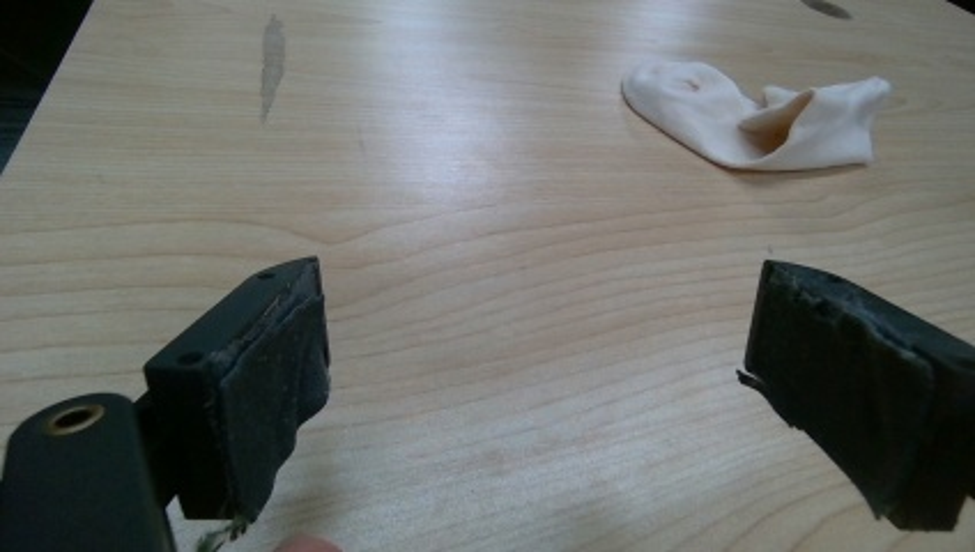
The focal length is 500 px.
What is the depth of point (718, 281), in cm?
17.5
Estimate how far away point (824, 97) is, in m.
0.214
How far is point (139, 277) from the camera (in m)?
0.131
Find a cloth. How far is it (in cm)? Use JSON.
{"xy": [796, 132], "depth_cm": 21.3}
